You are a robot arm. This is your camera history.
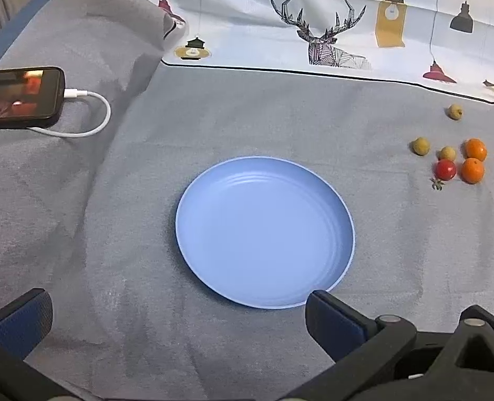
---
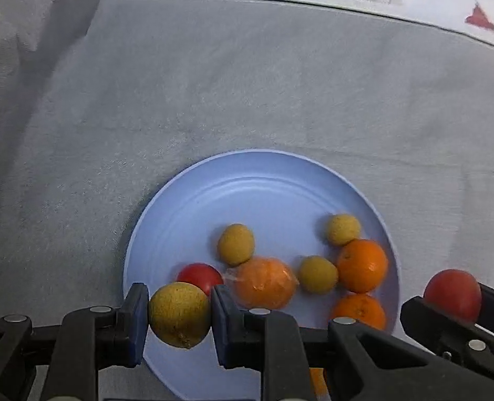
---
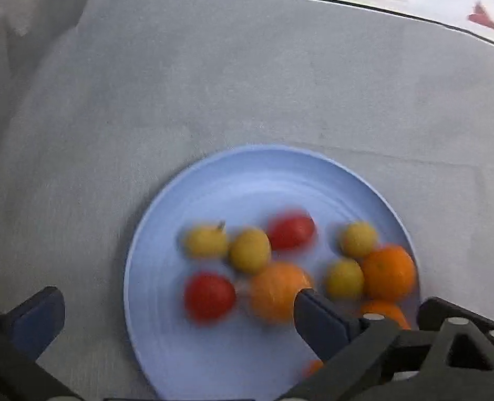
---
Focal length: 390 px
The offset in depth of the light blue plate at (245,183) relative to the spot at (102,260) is 4.2 centimeters.
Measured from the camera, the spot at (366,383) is 7.5 centimeters away.
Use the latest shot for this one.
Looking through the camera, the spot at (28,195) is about 23.2 centimeters away.
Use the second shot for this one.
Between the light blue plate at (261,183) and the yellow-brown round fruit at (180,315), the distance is 18.8 centimeters.
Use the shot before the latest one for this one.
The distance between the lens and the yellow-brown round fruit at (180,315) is 12.5 centimeters.
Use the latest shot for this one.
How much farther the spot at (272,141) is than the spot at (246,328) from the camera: 7.0 centimeters.
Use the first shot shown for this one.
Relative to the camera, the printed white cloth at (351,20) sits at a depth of 68.7 centimeters.
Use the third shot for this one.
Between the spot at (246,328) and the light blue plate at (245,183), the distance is 9.9 centimeters.
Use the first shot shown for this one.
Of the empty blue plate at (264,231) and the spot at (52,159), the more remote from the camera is the empty blue plate at (264,231).
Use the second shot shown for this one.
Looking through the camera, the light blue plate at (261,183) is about 30.3 centimeters away.
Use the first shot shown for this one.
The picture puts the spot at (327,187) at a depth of 46.4 centimeters.
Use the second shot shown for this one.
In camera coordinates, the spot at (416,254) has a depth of 30.8 centimeters.
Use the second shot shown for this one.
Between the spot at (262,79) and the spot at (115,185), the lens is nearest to the spot at (115,185).
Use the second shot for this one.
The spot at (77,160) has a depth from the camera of 28.6 centimeters.
